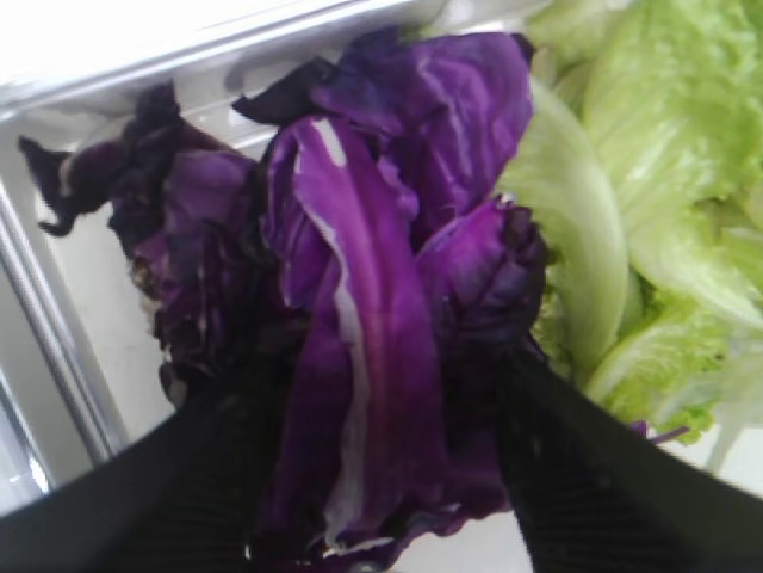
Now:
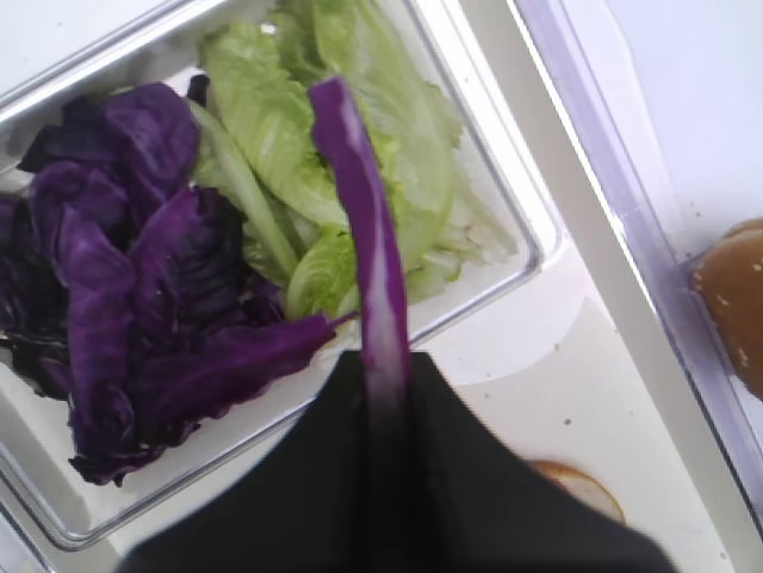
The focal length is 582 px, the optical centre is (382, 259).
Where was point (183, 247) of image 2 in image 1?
[470, 288]
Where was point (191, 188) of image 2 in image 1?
[504, 201]
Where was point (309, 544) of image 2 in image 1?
on the gripper
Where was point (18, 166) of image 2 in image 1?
[237, 106]
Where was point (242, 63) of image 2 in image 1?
[688, 36]
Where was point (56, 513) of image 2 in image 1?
out of view
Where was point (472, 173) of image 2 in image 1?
out of view
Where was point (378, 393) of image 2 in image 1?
moved
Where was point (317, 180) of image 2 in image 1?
[690, 231]
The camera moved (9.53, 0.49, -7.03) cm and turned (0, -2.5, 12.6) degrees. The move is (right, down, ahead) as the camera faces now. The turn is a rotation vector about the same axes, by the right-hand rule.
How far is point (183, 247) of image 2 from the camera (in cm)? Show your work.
In image 1: (470, 288)
Lens distortion: small
With the camera's turn undone = (470, 288) rotated by (0, 2.5, -12.6) degrees = (500, 265)
Shift in x = 500 - 183 = 317 px
Pixels from centre = 500 - 382 = 118 px
Depth = (focal length * move right - pixels from centre * move ahead) / shift = (582 * 9.53 - 118 * (-7.03)) / 317 = (5546.46 - (-829.54)) / 317 = 6376 / 317 = 20.1 cm
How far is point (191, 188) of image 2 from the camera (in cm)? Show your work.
In image 1: (504, 201)
Lens distortion: small
With the camera's turn undone = (504, 201) rotated by (0, 2.5, -12.6) degrees = (515, 172)
Shift in x = 515 - 191 = 324 px
Pixels from centre = 515 - 382 = 133 px
Depth = (focal length * move right - pixels from centre * move ahead) / shift = (582 * 9.53 - 133 * (-7.03)) / 324 = (5546.46 - (-934.99)) / 324 = 6481.45 / 324 = 20.0 cm
